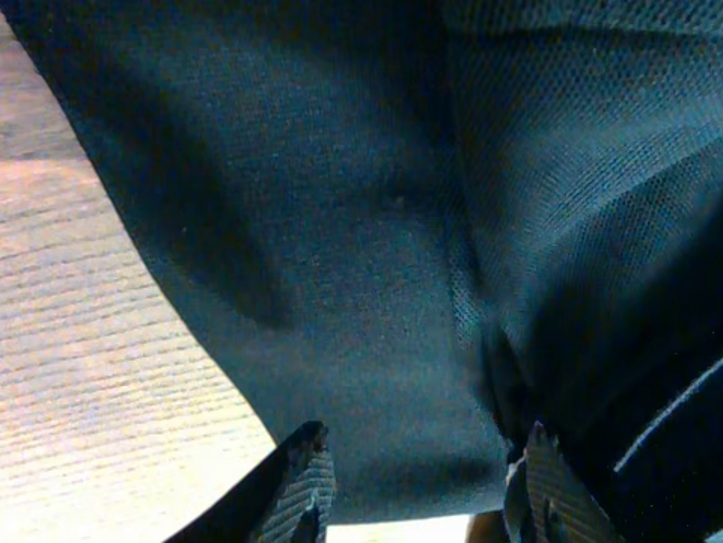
The fabric at column 499, row 211 sits on which side of the fingers, left or right?
right
0.04 metres forward along the gripper axis — would that still leave it short of the fabric at column 499, row 211? Yes or no?
no
Based on the hand-eye camera, up or down to aim at the fabric at column 499, row 211?
up
